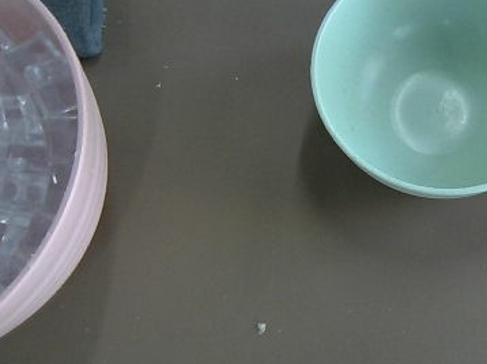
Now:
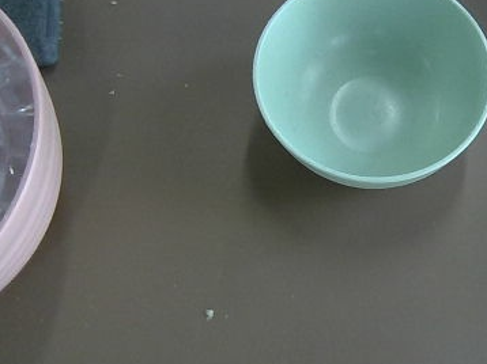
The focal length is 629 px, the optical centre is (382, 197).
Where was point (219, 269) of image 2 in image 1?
[271, 279]
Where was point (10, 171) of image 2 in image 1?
[53, 179]
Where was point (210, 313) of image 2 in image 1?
[262, 326]
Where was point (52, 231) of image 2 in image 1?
[97, 235]
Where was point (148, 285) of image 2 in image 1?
[197, 295]
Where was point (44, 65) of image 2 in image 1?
[87, 56]
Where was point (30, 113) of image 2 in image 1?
[74, 115]
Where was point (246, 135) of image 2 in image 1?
[301, 132]
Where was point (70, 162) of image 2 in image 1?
[115, 160]
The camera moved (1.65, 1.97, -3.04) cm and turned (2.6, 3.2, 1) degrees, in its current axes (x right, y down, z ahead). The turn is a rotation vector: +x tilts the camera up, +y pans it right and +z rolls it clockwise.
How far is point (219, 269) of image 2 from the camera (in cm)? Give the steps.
In image 1: (271, 279)
Lens distortion: small
Without the rotation = (271, 279) rotated by (-2.6, -3.2, -1) degrees = (235, 312)
Shift in y = 312 - 269 = 43 px
Pixels from centre = 312 - 197 = 115 px
Depth = (focal length × move down - pixels from centre × move ahead) / shift = (629 × 1.97 - 115 × (-3.04)) / 43 = (1239.13 - (-349.6)) / 43 = 1588.73 / 43 = 36.9 cm
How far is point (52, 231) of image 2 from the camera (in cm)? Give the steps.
In image 1: (97, 235)
Lens distortion: small
Without the rotation = (97, 235) rotated by (-2.6, -3.2, -1) degrees = (53, 271)
Shift in y = 271 - 231 = 40 px
Pixels from centre = 271 - 197 = 74 px
Depth = (focal length × move down - pixels from centre × move ahead) / shift = (629 × 1.97 - 74 × (-3.04)) / 40 = (1239.13 - (-224.96)) / 40 = 1464.09 / 40 = 36.6 cm
